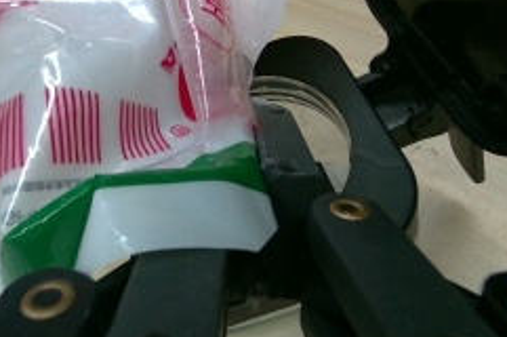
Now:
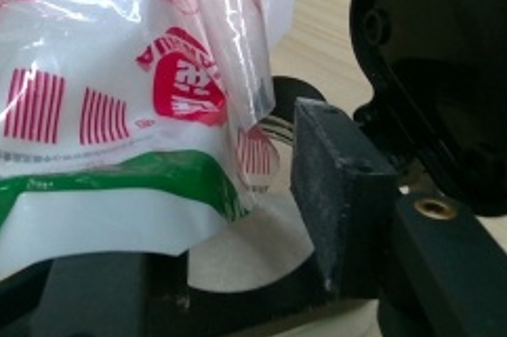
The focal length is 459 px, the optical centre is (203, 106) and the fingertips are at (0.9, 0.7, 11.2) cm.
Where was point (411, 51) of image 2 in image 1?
out of view
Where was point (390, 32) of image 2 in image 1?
out of view
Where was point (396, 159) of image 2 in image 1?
[418, 107]
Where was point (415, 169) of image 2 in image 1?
[438, 114]
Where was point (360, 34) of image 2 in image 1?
out of view
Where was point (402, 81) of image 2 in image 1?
[416, 22]
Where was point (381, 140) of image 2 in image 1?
[401, 89]
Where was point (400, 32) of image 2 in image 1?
out of view
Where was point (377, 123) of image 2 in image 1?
[395, 71]
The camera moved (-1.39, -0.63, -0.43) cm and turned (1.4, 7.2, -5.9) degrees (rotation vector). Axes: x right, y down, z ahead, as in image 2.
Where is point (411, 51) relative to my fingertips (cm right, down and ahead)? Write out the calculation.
Match in image 1: out of view, so can't triangulate
Depth ≈ 11.8 cm
Right of the camera = (x - centre x) · depth / focal length = (411 - 203) · 11.8 / 459 = 5.3 cm
Down from the camera = (y - centre y) · depth / focal length = (51 - 106) · 11.8 / 459 = -1.4 cm
Offset = (right, down, depth) - fingertips = (5.3, -1.4, 11.8) - (0.9, 0.7, 11.2) = (4.4, -2.1, 0.6) cm
Between the fingers? no
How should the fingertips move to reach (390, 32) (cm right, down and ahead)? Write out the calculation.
Match in image 1: out of view, so can't triangulate
Depth ≈ 12.6 cm
Right of the camera = (x - centre x) · depth / focal length = (390 - 203) · 12.6 / 459 = 5.1 cm
Down from the camera = (y - centre y) · depth / focal length = (32 - 106) · 12.6 / 459 = -2.0 cm
Offset = (right, down, depth) - fingertips = (5.1, -2.0, 12.6) - (0.9, 0.7, 11.2) = (4.2, -2.7, 1.4) cm
Between the fingers? no
